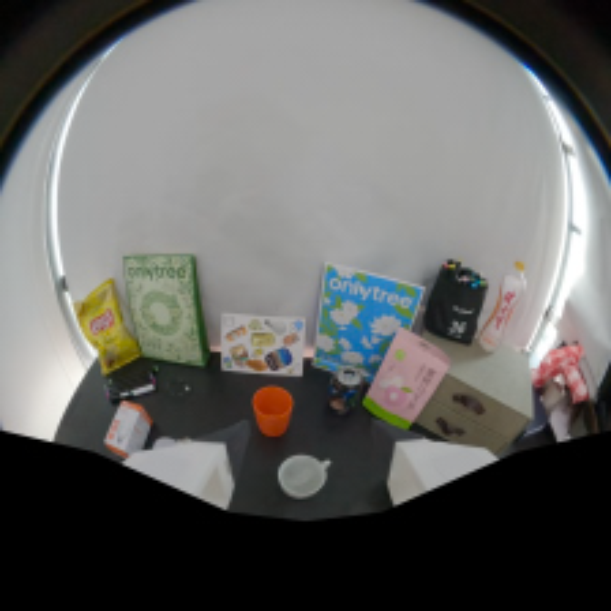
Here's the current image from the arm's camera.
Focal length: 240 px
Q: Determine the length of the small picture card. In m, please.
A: 0.206 m.
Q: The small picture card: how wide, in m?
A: 0.146 m.
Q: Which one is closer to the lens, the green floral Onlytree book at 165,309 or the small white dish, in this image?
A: The small white dish.
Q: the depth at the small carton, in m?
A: 0.305 m.
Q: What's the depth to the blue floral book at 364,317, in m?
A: 0.502 m.
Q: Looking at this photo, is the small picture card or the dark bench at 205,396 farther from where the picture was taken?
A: The small picture card.
